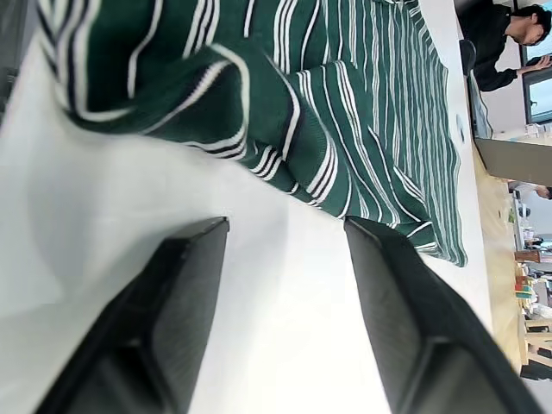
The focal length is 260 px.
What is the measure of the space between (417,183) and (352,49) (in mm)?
146

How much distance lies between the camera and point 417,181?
0.861 feet

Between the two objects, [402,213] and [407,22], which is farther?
[407,22]

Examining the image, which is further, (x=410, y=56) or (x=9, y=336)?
(x=410, y=56)

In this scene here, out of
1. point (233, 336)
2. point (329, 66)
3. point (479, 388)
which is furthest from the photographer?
point (329, 66)

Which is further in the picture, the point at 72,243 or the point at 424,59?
the point at 424,59

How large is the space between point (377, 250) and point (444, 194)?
336 millimetres

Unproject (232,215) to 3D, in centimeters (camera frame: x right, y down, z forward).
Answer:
(-1.9, -0.2, 10.7)

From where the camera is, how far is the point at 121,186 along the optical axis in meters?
0.080

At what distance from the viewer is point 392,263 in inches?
2.56

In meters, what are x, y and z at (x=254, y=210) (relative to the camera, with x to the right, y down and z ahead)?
(-0.011, -0.004, 0.117)

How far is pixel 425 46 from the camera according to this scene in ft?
1.127

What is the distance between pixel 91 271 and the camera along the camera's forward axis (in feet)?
0.247

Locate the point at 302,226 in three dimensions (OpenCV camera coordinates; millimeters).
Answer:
(12, 4, 138)

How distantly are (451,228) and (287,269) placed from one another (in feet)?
1.016

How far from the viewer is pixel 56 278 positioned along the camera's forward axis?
0.071m

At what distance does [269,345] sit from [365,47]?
21.7 cm

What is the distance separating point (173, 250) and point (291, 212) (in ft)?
0.238

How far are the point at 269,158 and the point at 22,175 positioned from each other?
0.260 ft

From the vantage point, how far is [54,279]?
70mm

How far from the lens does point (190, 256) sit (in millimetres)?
70

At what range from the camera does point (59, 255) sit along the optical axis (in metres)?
0.071

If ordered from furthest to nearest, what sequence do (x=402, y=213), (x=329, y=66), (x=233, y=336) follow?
(x=402, y=213)
(x=329, y=66)
(x=233, y=336)
